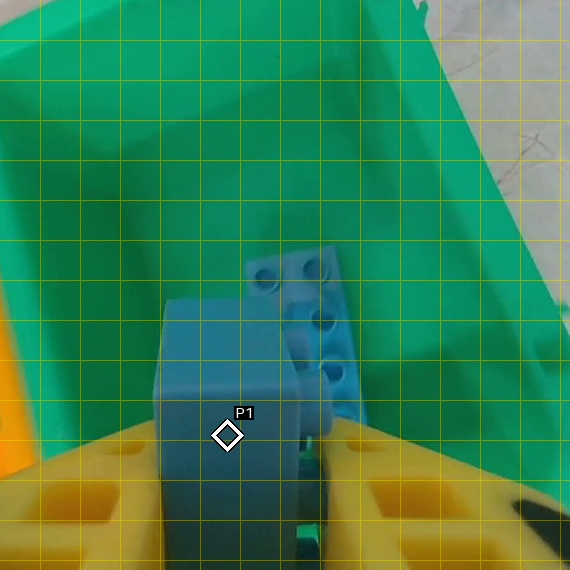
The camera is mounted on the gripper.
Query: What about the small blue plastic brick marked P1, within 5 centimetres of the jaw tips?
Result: Yes
